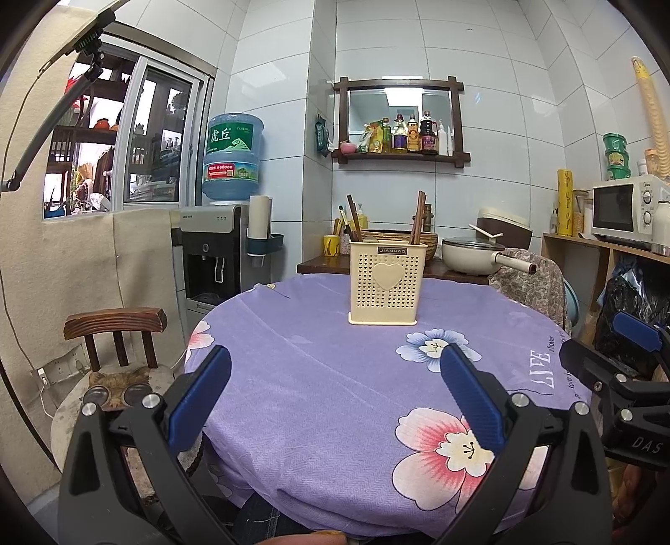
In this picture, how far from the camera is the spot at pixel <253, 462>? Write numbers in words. Seventeen centimetres
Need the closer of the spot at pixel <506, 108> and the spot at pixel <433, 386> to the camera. The spot at pixel <433, 386>
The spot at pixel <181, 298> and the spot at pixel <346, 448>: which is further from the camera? The spot at pixel <181, 298>
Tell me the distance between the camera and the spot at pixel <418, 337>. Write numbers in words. Forty-two centimetres
